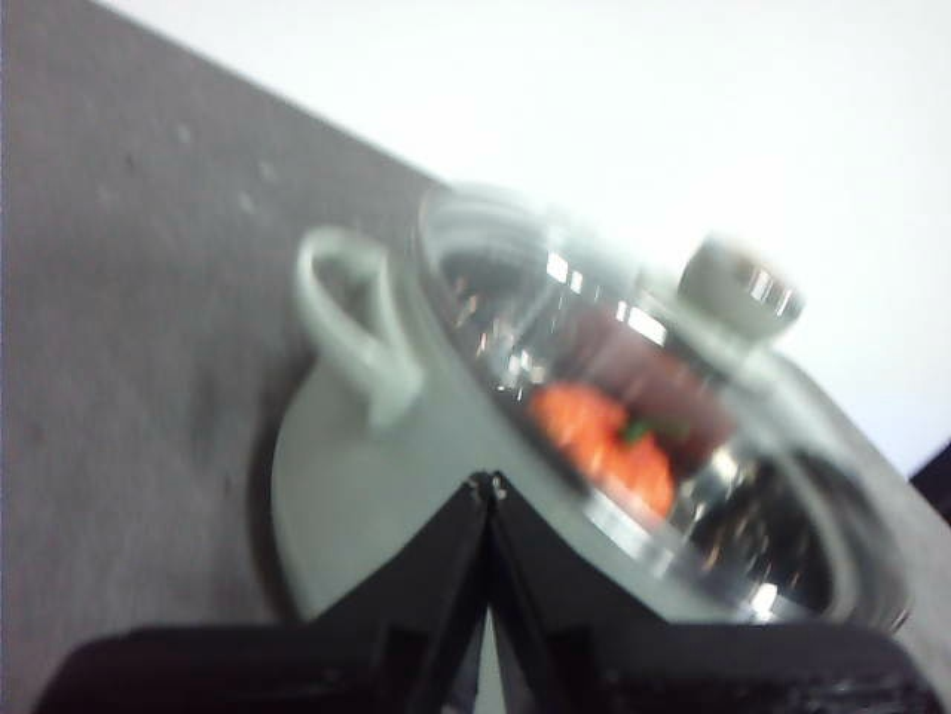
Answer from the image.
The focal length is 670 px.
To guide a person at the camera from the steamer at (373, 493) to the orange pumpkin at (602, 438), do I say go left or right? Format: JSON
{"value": "right"}

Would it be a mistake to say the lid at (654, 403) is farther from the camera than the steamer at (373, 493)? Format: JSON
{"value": "no"}

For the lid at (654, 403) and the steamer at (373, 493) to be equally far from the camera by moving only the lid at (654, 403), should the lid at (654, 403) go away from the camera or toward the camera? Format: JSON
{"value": "toward the camera"}

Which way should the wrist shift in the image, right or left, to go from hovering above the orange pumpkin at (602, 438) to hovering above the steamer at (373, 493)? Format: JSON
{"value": "left"}

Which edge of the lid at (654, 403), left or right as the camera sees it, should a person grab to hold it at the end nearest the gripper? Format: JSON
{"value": "left"}

